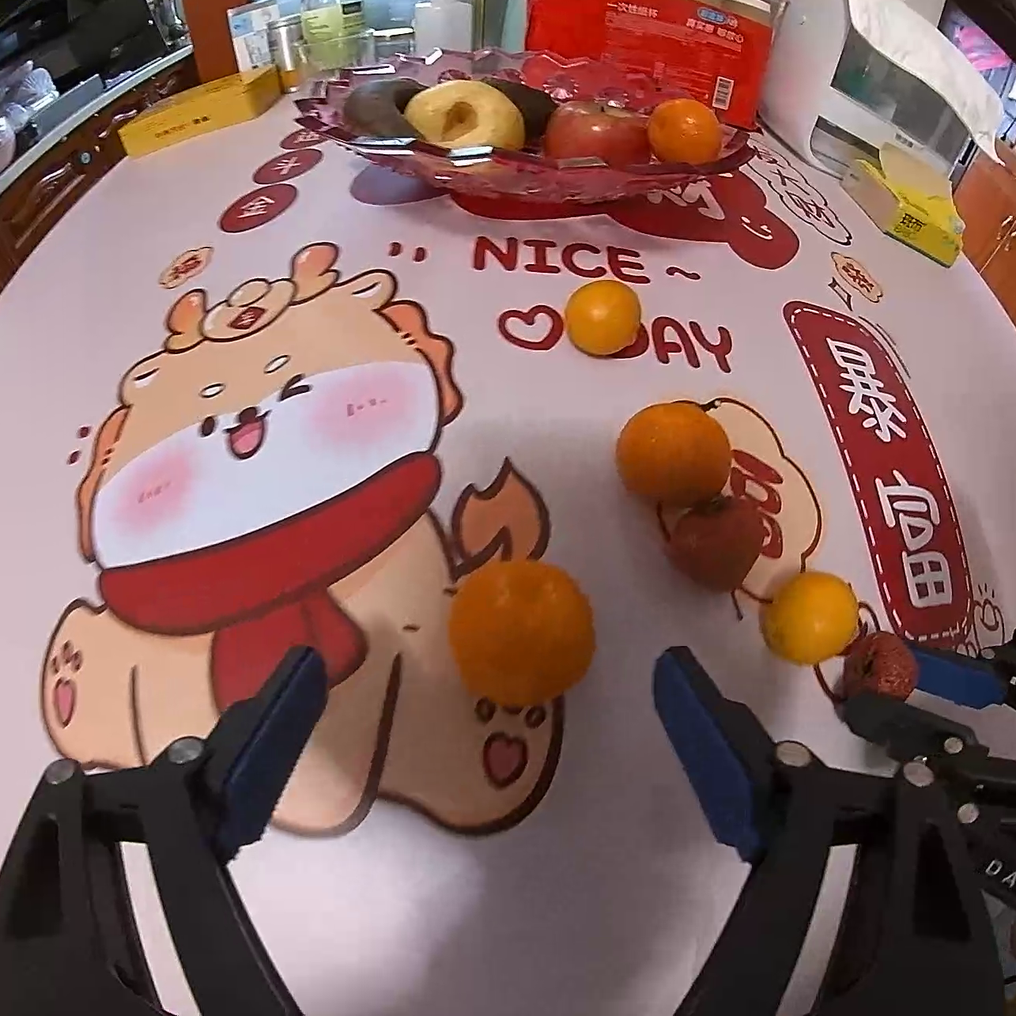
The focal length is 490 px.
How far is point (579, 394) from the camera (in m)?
0.187
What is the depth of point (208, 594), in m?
0.151
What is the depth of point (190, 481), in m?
0.167
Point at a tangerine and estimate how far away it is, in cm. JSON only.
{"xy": [523, 636], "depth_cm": 11.8}
